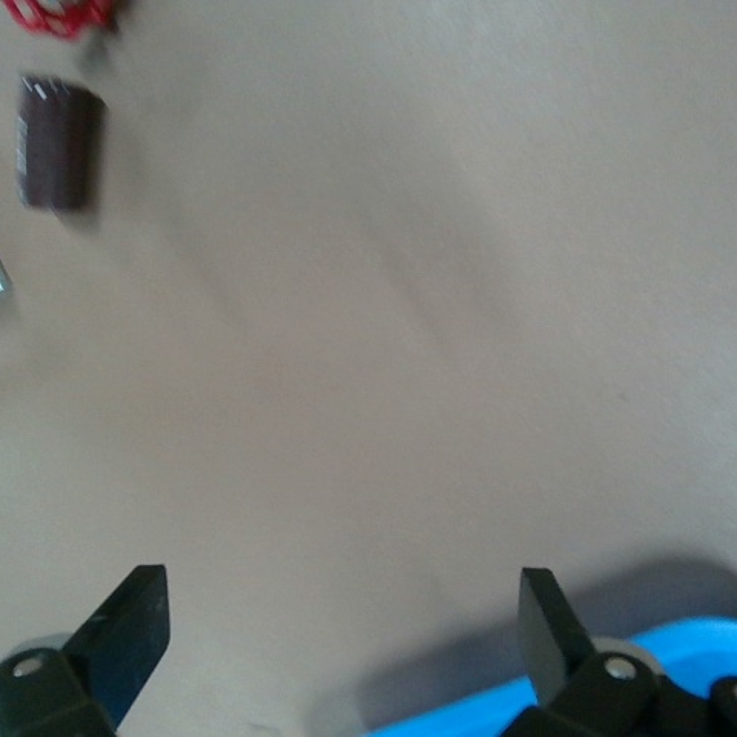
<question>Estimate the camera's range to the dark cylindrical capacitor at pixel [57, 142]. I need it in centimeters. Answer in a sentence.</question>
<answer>Looking through the camera, the dark cylindrical capacitor at pixel [57, 142] is about 29 cm away.</answer>
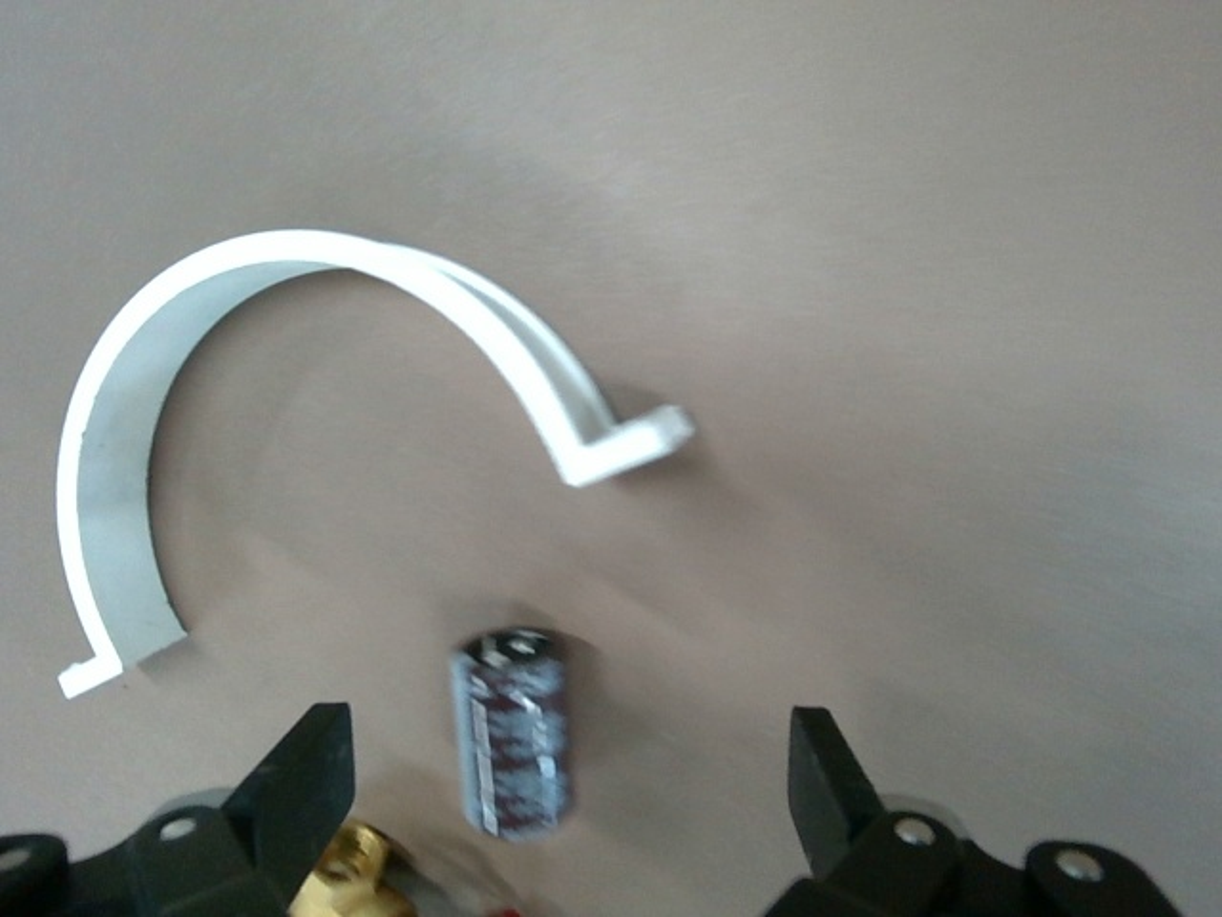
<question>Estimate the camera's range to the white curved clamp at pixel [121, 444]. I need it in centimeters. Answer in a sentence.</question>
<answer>Looking through the camera, the white curved clamp at pixel [121, 444] is about 21 cm away.</answer>
